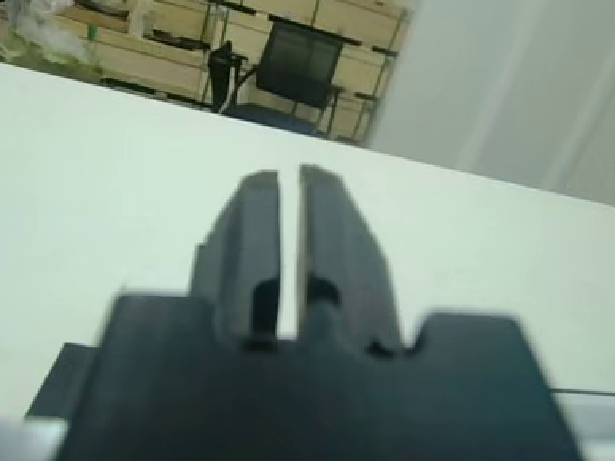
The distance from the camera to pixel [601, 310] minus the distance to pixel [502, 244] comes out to -3.6 in.
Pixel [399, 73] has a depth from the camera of 105.7 in.
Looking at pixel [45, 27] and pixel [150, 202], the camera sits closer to pixel [150, 202].
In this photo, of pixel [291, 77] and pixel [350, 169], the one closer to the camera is pixel [350, 169].
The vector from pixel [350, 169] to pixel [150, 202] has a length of 12.2 in.
